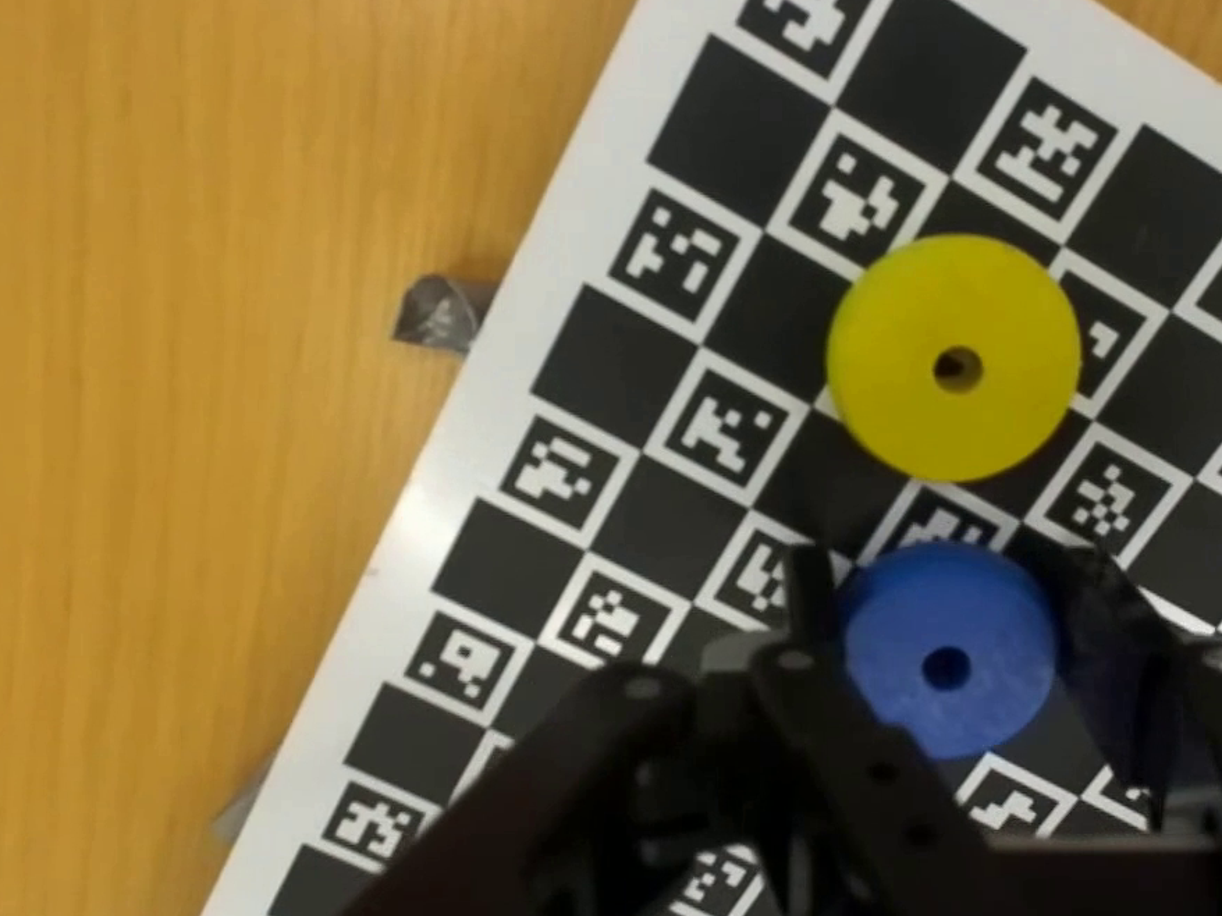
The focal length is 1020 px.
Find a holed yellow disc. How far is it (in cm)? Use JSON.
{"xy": [955, 338], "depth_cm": 14.8}
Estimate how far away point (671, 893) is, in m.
0.119
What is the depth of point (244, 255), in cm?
17.8
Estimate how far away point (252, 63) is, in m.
0.168
